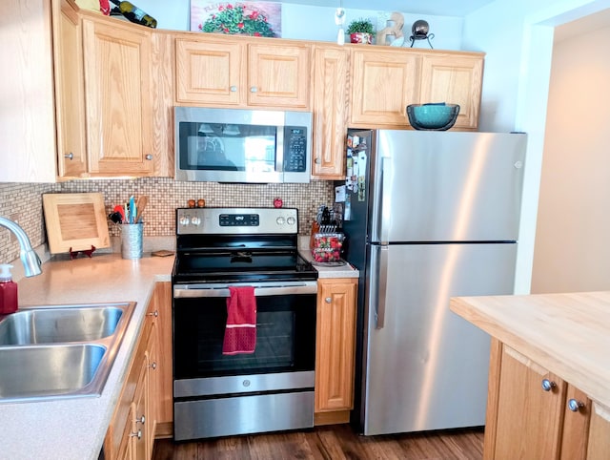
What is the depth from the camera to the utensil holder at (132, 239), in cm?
253.6
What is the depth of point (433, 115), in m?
2.482
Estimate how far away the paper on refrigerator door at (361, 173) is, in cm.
245.5
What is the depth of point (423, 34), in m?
2.725
